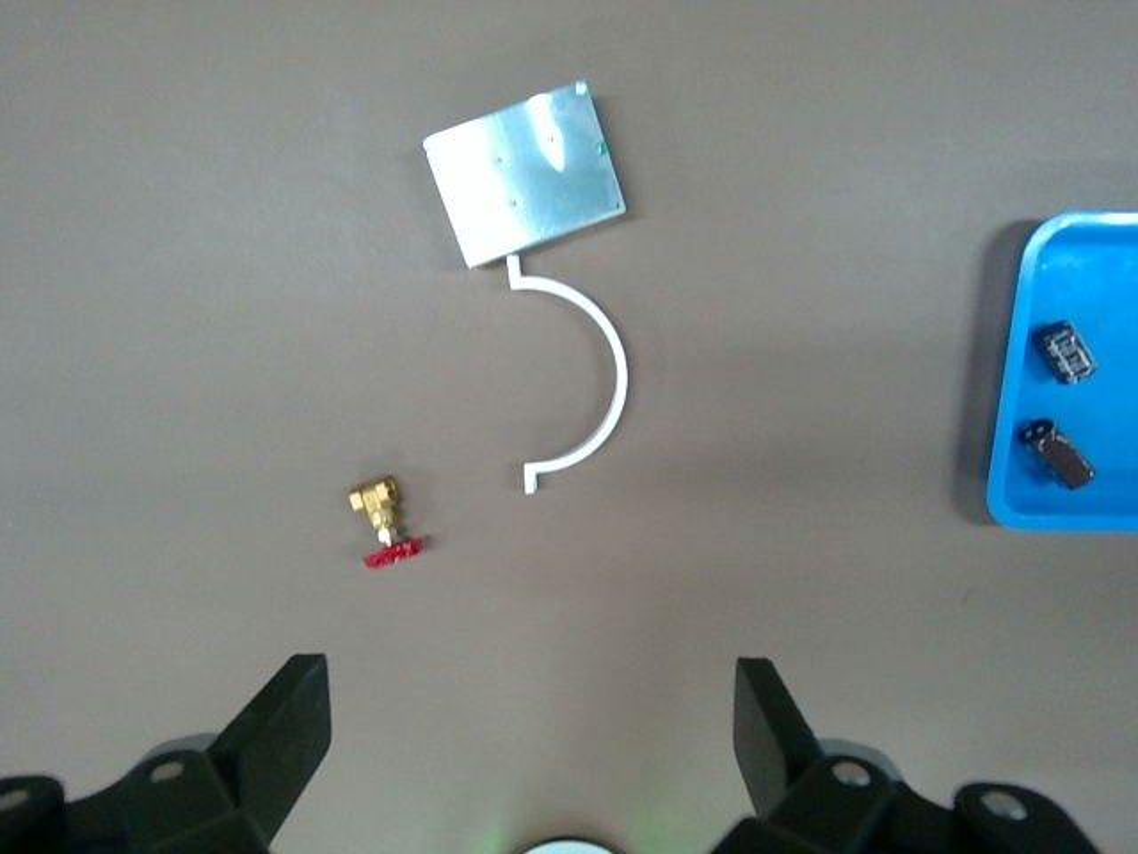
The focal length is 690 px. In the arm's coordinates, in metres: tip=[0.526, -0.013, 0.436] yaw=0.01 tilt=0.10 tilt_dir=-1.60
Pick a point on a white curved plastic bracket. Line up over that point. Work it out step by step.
White curved plastic bracket: pixel (520, 283)
Going straight down, the gripper lands at: (564, 413)
Error right in the picture ≈ -0.033 m
Error up in the picture ≈ 0.110 m
Picture right, in the arm's axes = (cos(yaw), sin(yaw)) = (cos(0.01), sin(0.01)) = (1.000, 0.010)
Picture up, in the arm's axes = (-sin(yaw), cos(yaw)) = (-0.010, 1.000)
Move = error right · picture right + error up · picture up = -0.033 · (1.000, 0.010) + 0.110 · (-0.010, 1.000) = (-0.034, 0.110) m
Target = tip + move = (0.526, -0.013) + (-0.034, 0.110) = (0.492, 0.097) m
Distance to move = √((-0.034)² + 0.110²) = 0.115 m
Lined up before the move (within 0.02 m)? 0.115 ≥ 0.02, so no
